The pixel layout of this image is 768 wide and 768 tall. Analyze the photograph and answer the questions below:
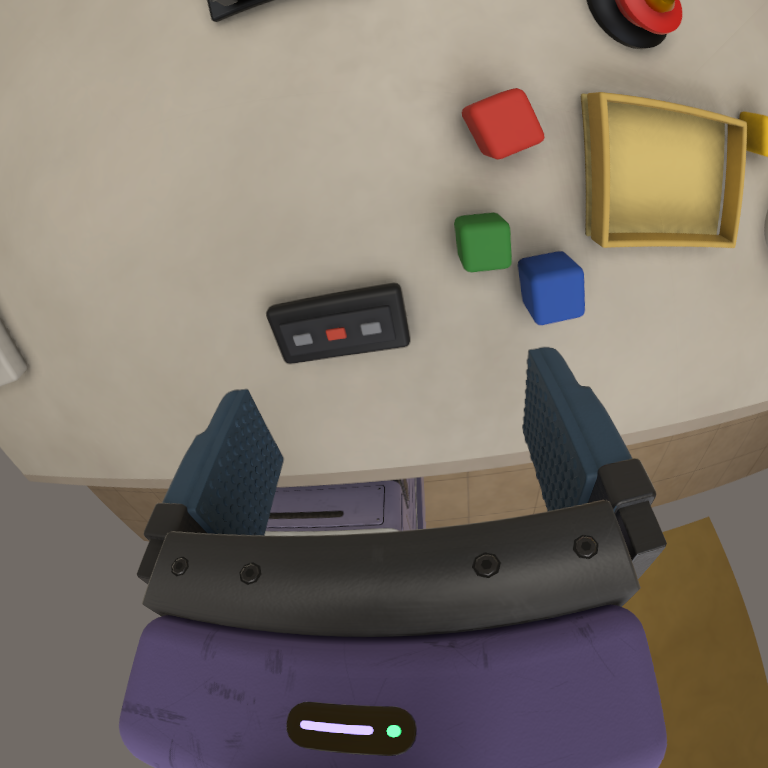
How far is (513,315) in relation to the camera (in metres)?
0.426

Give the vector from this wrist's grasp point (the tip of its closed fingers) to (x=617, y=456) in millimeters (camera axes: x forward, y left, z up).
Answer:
(-58, -51, -7)

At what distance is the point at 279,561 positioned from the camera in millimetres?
63

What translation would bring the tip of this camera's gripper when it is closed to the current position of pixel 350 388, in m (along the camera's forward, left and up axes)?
(0.373, 0.048, 0.004)

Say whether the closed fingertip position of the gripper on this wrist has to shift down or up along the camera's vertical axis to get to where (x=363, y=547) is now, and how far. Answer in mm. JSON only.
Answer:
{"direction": "down", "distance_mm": 20}

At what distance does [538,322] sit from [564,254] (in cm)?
8.3

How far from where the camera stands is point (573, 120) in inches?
10.91

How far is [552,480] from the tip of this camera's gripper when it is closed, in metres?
0.059

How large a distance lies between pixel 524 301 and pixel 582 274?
0.079 metres

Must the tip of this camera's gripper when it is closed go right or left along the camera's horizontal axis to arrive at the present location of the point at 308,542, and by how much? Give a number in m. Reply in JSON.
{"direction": "left", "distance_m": 0.017}

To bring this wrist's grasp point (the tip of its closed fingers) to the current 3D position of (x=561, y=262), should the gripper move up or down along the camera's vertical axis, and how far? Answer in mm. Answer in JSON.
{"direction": "up", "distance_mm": 135}

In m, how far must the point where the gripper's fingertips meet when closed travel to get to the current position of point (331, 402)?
0.398

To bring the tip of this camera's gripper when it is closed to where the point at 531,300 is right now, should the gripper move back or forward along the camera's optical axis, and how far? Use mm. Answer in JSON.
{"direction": "forward", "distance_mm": 227}

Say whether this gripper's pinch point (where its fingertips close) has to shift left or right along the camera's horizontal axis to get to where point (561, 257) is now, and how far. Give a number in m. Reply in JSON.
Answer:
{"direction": "right", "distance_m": 0.185}

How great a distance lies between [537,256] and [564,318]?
7.4 cm

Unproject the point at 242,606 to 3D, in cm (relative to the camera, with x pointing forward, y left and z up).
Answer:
(5.6, 2.6, -4.0)

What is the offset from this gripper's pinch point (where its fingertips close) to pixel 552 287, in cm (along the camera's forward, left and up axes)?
(20.6, -16.4, 10.5)

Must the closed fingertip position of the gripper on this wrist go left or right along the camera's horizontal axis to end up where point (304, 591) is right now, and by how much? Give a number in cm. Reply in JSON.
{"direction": "left", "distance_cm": 1.6}

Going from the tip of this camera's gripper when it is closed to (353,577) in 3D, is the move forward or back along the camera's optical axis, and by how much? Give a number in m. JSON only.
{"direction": "back", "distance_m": 0.072}

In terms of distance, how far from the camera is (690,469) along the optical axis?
6.764 feet
